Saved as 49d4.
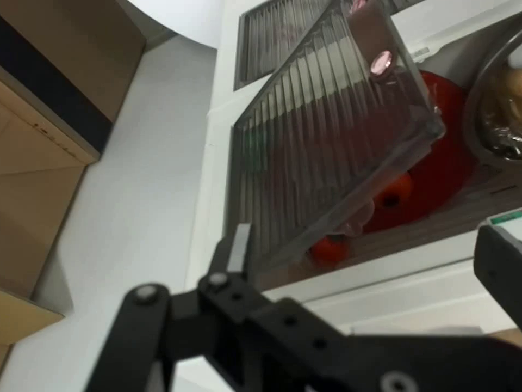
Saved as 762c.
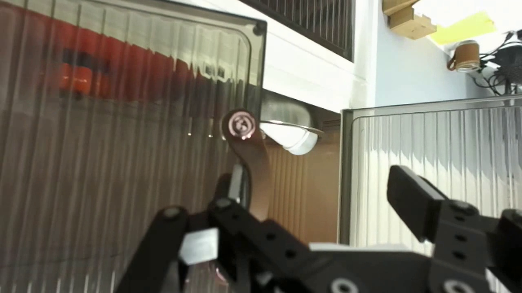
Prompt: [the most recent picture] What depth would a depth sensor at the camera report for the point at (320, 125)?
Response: Roughly 37.0 centimetres

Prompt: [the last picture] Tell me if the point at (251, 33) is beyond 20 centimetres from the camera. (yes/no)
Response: Yes

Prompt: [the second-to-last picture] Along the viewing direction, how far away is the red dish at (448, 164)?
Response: Roughly 49.1 centimetres

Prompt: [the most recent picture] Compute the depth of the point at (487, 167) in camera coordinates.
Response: Roughly 28.5 centimetres

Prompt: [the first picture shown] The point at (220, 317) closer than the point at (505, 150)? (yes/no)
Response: Yes

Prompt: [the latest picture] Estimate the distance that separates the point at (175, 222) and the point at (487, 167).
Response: Roughly 30.3 centimetres

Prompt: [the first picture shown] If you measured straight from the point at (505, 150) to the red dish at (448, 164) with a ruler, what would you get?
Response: Roughly 8.6 centimetres

